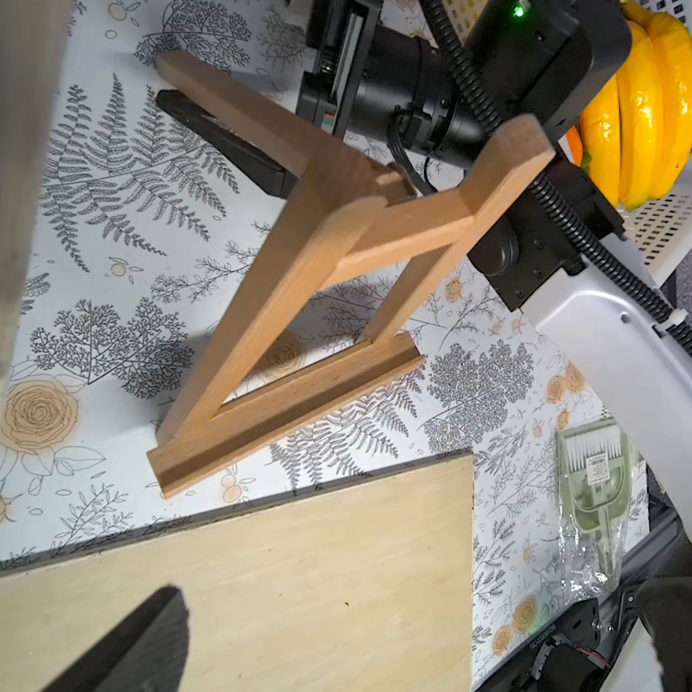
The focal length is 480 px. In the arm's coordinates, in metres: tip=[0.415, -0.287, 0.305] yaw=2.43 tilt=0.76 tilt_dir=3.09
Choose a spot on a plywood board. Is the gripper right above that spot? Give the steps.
Plywood board: pixel (326, 586)
Where the gripper would land: (162, 404)
Offset right in the image ≈ 0.116 m
Offset up in the image ≈ -0.152 m
Image right, in the arm's axes = (cos(yaw), sin(yaw)) = (cos(2.43), sin(2.43)) = (-0.757, 0.653)
Image up, in the arm's axes = (-sin(yaw), cos(yaw)) = (-0.653, -0.757)
Move = offset right × image right + offset up × image up = 0.116 × (-0.757, 0.653) + (-0.152) × (-0.653, -0.757) = (0.011, 0.191) m
Goal = tip + move = (0.415, -0.287) + (0.011, 0.191) = (0.426, -0.096) m
Length of the move = √(0.011² + 0.191²) = 0.191 m
Lined up (within 0.02 m)? 0.191 ≥ 0.02, so no
